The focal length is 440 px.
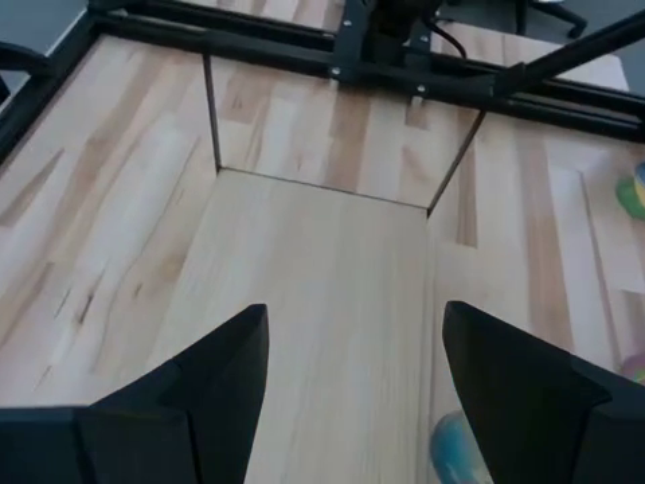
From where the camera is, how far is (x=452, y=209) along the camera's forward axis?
1.541 ft

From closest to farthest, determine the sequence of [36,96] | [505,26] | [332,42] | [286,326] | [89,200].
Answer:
[286,326] → [89,200] → [36,96] → [332,42] → [505,26]

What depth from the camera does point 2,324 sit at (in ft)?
1.14

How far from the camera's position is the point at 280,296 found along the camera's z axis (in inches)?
13.56

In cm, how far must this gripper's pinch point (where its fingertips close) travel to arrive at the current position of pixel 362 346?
23.1

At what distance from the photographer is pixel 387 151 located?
19.85 inches

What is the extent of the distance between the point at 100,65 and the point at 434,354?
1.659 ft

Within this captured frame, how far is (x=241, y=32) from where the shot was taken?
585mm

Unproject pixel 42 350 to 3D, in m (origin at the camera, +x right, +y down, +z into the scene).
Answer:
(-0.224, 0.087, 0.341)

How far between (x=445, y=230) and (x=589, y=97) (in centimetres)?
31.8

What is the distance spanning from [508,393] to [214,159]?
0.43 metres

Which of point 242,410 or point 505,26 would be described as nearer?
point 242,410

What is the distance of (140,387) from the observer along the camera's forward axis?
0.06m

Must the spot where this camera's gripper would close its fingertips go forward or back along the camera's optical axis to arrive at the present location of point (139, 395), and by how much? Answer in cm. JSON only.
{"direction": "back", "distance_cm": 4.8}

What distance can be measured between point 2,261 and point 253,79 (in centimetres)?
33.9

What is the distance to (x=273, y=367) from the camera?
12.37 inches

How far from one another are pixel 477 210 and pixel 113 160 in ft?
1.28

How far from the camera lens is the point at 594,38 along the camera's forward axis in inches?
18.90

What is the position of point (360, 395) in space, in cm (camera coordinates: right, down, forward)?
(2.7, 11.1, 31.2)

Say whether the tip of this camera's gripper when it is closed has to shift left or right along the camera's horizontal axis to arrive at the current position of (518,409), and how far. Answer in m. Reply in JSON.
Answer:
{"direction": "right", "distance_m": 0.025}

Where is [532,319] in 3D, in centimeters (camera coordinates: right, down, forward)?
(19.8, 7.3, 41.0)

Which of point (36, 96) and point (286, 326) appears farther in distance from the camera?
point (36, 96)

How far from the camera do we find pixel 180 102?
50.8cm

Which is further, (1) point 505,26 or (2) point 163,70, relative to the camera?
(1) point 505,26

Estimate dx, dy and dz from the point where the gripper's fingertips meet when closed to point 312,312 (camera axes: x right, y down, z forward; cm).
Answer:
(-1.6, 3.5, 23.1)

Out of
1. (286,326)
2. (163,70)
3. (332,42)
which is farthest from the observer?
(332,42)

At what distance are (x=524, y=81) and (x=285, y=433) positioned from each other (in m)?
0.48
